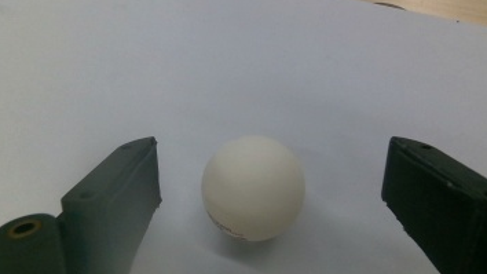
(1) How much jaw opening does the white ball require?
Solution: 3.8 centimeters
